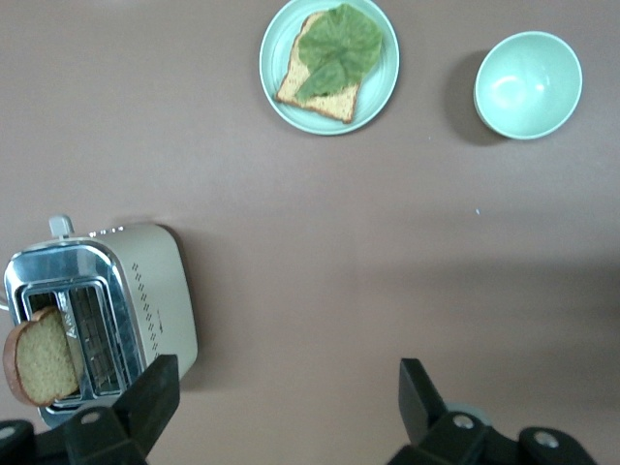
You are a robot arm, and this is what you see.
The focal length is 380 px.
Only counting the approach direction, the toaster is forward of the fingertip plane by 27.1 cm.
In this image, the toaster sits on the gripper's left.
